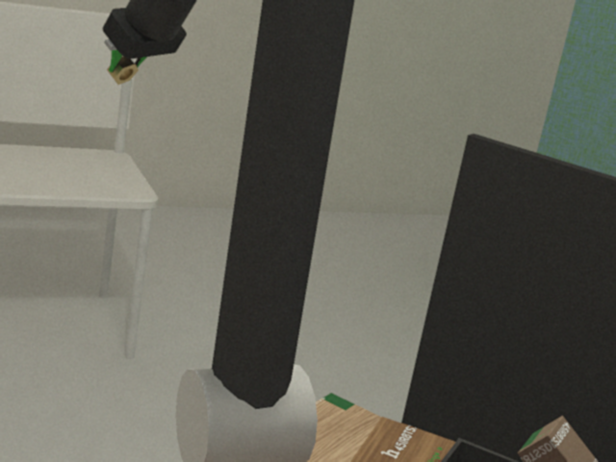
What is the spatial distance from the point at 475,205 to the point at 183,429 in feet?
2.170

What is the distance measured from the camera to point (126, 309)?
2.971m

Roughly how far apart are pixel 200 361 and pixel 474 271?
148.3cm

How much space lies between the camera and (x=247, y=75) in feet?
12.456

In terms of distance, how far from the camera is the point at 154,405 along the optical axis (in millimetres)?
2490

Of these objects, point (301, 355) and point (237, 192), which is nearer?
point (237, 192)

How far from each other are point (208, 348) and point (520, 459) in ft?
5.009

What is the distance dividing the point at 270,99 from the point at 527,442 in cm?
39.2

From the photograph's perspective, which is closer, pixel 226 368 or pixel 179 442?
pixel 226 368

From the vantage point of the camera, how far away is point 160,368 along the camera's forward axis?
2.673m

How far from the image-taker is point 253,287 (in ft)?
2.534

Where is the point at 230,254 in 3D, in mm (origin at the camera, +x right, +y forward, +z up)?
(-61, 784, -19)

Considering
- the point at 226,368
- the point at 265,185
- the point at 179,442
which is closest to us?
the point at 265,185

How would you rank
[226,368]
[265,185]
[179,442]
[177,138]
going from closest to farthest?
[265,185], [226,368], [179,442], [177,138]

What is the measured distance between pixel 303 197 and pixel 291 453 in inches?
8.69

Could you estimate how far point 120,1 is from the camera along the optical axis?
3517 millimetres

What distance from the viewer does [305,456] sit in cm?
83.3

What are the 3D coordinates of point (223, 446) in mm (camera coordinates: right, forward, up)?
(-67, 792, -171)

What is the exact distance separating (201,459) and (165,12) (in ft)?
1.848

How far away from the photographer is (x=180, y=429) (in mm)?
851

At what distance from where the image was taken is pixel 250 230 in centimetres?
76.3

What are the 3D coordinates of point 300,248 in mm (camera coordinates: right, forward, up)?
(-6, 771, -14)
